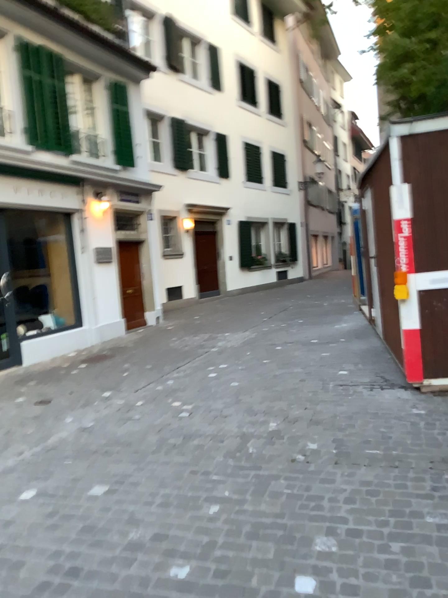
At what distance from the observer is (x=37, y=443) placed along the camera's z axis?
4172mm

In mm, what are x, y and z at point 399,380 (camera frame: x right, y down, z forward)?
(1717, 860, 4832)

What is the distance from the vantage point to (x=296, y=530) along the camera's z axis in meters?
2.48

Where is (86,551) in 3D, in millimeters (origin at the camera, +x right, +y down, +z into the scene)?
(-692, 1309, 2508)

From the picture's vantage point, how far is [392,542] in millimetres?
2293

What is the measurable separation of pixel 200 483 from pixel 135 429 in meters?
1.29

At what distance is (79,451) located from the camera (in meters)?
3.91

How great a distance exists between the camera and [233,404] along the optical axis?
471 cm

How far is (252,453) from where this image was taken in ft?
11.5

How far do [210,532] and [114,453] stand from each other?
1442 millimetres

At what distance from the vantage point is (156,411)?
15.5ft

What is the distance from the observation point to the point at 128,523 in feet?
8.97

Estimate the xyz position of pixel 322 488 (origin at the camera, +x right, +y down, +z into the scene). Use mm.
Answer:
(575, 1136, 2879)

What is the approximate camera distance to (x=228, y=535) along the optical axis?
2.51 metres

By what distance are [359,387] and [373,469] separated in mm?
1776
